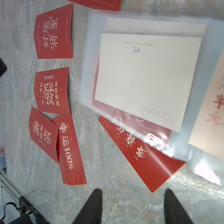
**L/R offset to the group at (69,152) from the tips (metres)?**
It's 0.146 metres left.

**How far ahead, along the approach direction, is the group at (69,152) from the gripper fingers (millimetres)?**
The group at (69,152) is 200 millimetres ahead.

